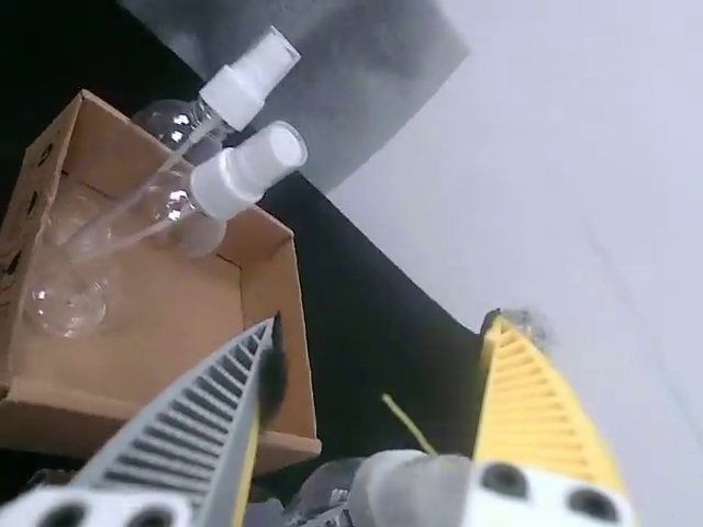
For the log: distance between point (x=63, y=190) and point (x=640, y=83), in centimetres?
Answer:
59.9 cm
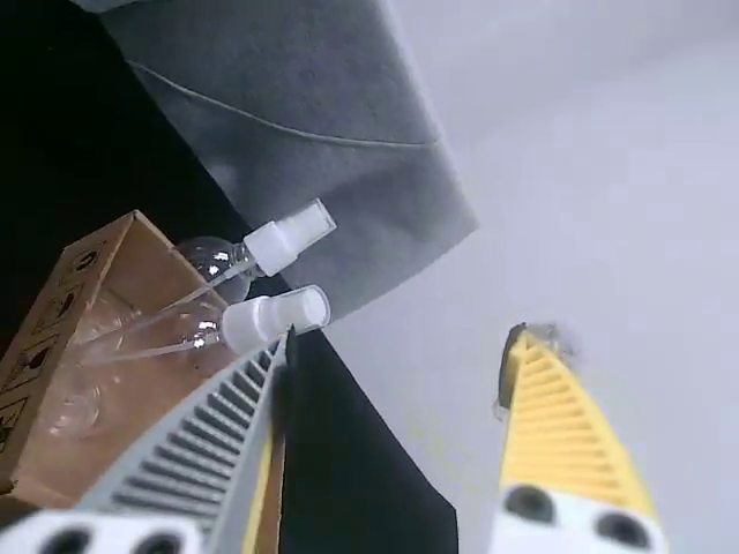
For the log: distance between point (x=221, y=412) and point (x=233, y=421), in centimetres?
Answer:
0.3 cm
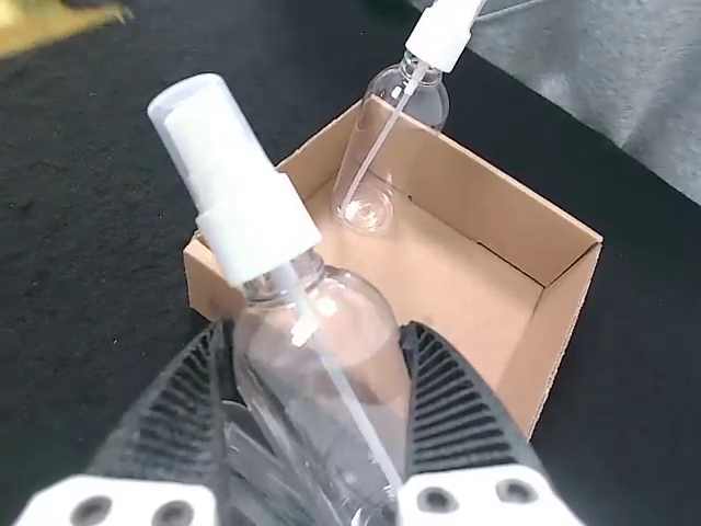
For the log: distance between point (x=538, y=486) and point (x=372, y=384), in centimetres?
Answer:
4.6 cm
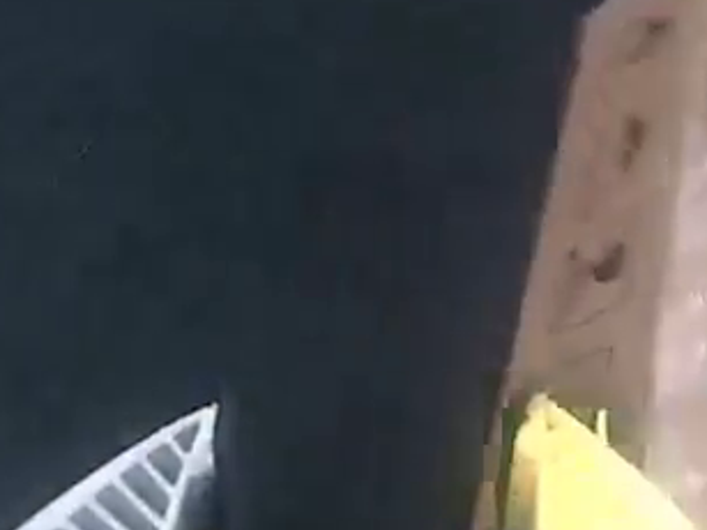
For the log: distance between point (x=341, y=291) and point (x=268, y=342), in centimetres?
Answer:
2.1 cm
